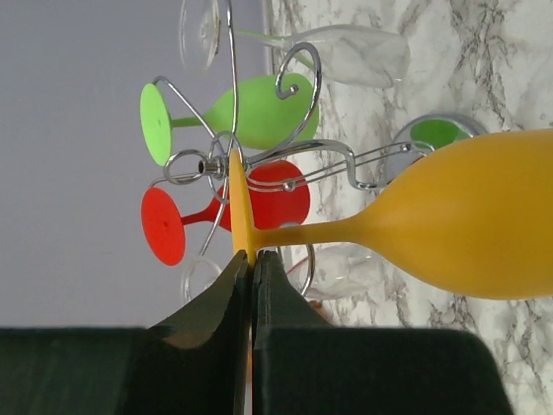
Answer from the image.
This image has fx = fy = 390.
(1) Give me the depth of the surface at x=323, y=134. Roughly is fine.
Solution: Approximately 26 inches
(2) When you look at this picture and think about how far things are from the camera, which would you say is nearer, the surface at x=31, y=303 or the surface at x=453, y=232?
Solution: The surface at x=453, y=232
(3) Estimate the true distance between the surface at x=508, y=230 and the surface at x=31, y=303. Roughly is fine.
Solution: Approximately 23 inches
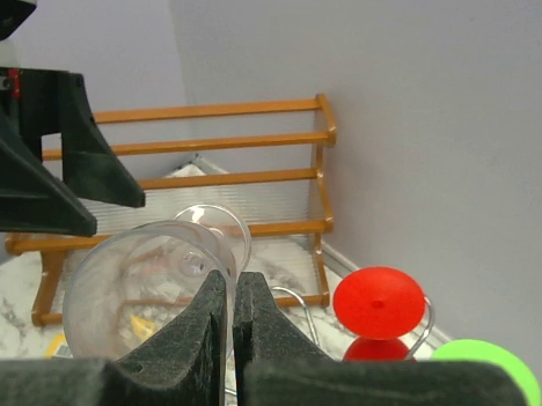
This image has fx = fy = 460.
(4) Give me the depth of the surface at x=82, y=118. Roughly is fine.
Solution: Approximately 14 inches
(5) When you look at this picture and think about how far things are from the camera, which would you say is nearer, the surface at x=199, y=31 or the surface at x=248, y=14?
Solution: The surface at x=248, y=14
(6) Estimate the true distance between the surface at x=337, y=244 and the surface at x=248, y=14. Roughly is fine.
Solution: Approximately 17 inches
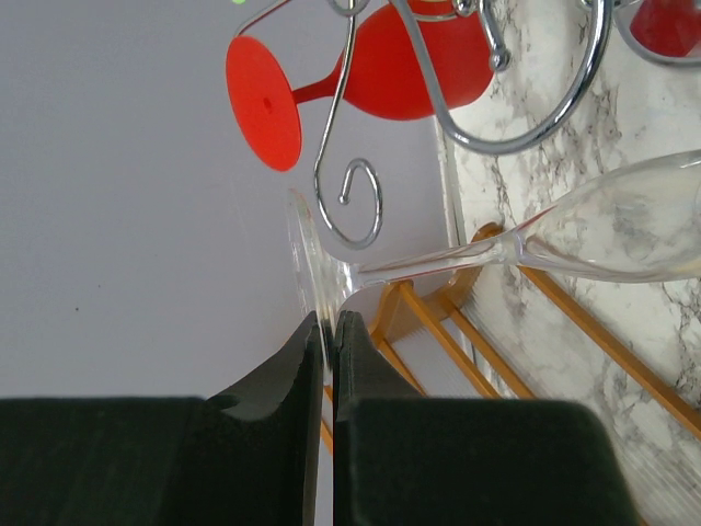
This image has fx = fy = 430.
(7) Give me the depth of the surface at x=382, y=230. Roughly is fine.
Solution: Approximately 24 inches
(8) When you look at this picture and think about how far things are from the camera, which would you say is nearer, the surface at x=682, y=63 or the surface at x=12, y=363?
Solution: The surface at x=682, y=63
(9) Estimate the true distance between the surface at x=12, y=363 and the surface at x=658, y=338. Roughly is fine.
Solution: Approximately 26 inches
